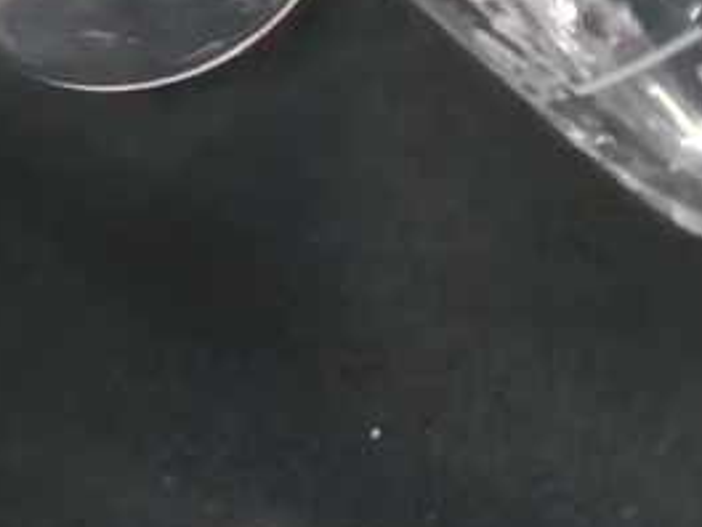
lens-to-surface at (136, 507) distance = 20 centimetres
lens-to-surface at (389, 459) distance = 20 centimetres
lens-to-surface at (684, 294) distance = 20 centimetres
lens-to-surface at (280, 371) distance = 21 centimetres
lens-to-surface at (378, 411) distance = 20 centimetres
